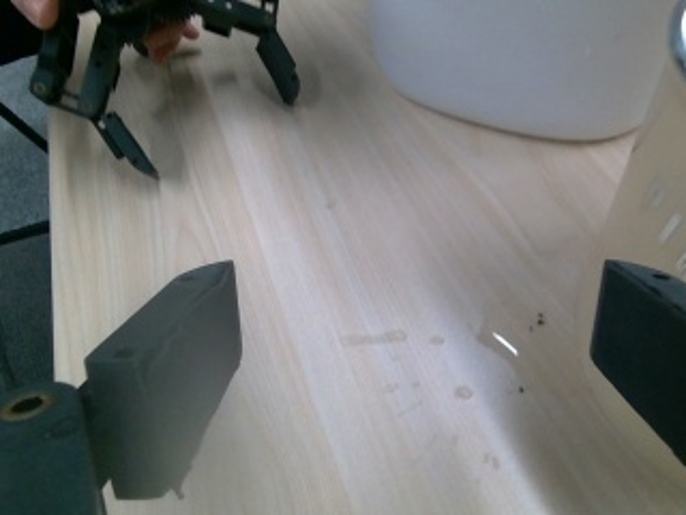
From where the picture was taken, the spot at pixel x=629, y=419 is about 0.164 m away.
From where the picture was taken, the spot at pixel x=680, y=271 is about 0.112 m away.
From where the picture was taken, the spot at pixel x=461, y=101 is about 0.259 m away.
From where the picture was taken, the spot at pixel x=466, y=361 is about 0.197 m away.
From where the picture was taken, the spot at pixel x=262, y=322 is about 0.222 m away.
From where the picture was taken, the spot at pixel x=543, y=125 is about 0.245 m away.
